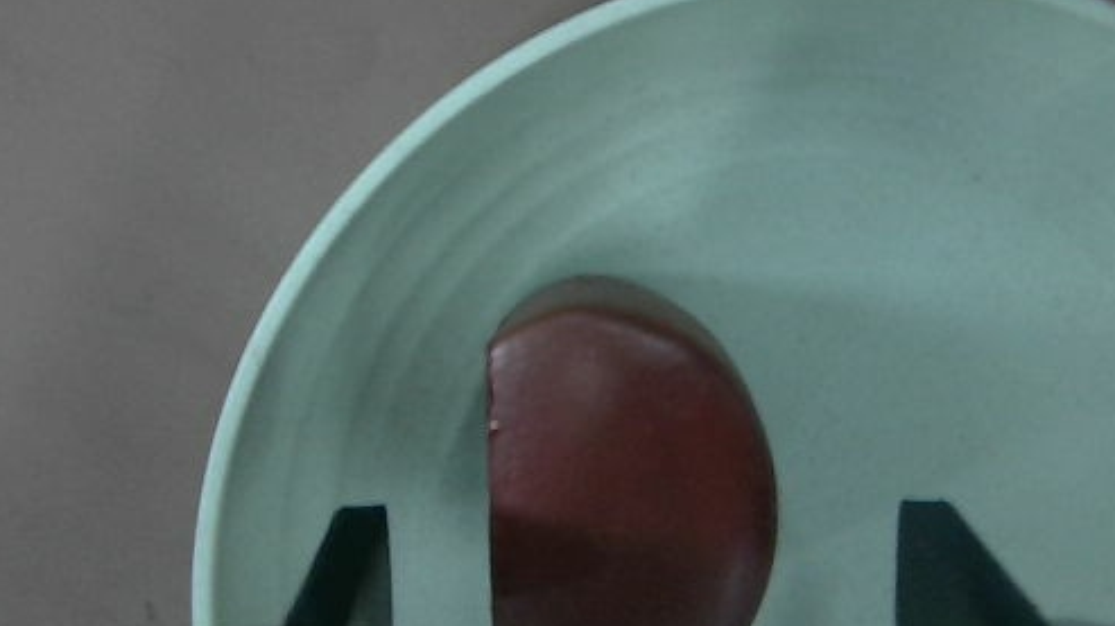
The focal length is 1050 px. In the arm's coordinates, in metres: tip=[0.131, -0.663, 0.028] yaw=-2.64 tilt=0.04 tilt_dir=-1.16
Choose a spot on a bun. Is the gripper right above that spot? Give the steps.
Bun: at (634, 505)
Going straight down, the gripper lands at: (638, 545)
Error right in the image ≈ -0.001 m
Error up in the image ≈ 0.009 m
Image right, in the arm's axes = (cos(yaw), sin(yaw)) = (cos(-2.64), sin(-2.64)) = (-0.877, -0.481)
Image up, in the arm's axes = (-sin(yaw), cos(yaw)) = (0.481, -0.877)
Move = error right × image right + error up × image up = -0.001 × (-0.877, -0.481) + 0.009 × (0.481, -0.877) = (0.005, -0.007) m
New position = tip + move = (0.131, -0.663) + (0.005, -0.007) = (0.136, -0.670) m
Distance to move = √(0.005² + (-0.007)²) = 0.009 m
Lined up (within 0.02 m)? 0.009 < 0.02, so yes
